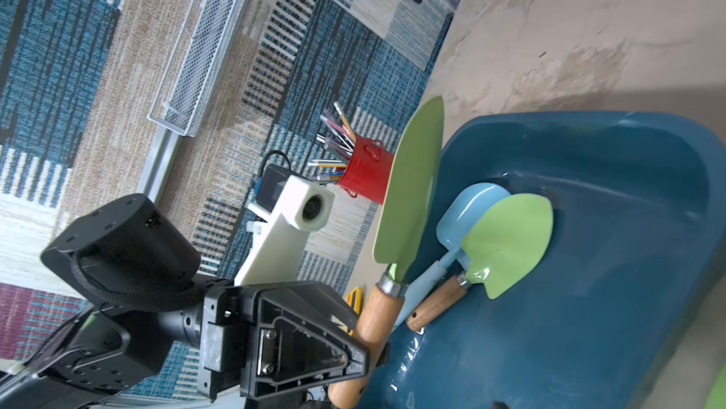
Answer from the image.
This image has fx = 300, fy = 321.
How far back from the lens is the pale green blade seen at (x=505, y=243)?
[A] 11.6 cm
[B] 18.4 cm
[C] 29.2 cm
[C] 29.2 cm
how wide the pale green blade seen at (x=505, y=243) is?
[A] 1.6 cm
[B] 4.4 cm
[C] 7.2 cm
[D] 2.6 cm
[C] 7.2 cm
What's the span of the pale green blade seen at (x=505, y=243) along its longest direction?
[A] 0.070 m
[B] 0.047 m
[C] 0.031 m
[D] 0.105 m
[D] 0.105 m
